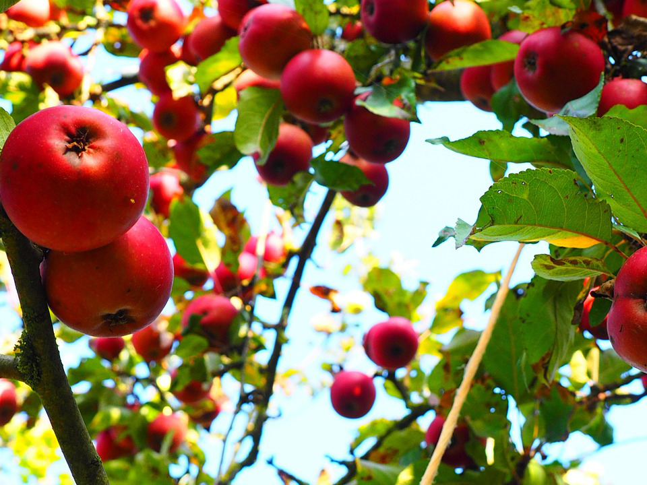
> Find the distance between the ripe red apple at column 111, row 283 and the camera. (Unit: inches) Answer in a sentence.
The distance between the lens and the ripe red apple at column 111, row 283 is 22.8 inches.
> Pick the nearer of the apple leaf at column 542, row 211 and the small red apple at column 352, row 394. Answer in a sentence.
In this photo, of the apple leaf at column 542, row 211 and the small red apple at column 352, row 394, the one closer to the camera is the apple leaf.
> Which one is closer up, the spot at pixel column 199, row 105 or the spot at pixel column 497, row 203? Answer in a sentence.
For the spot at pixel column 199, row 105 versus the spot at pixel column 497, row 203, closer to the camera is the spot at pixel column 497, row 203.
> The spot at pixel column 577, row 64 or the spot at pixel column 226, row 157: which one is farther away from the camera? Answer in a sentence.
Measured from the camera, the farther of the spot at pixel column 577, row 64 and the spot at pixel column 226, row 157 is the spot at pixel column 226, row 157.
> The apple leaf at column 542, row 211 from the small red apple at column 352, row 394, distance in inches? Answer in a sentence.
The Euclidean distance from the apple leaf at column 542, row 211 to the small red apple at column 352, row 394 measures 20.8 inches.
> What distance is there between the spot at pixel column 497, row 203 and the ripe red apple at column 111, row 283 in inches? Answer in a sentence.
From the spot at pixel column 497, row 203 to the ripe red apple at column 111, row 283 it is 9.3 inches.
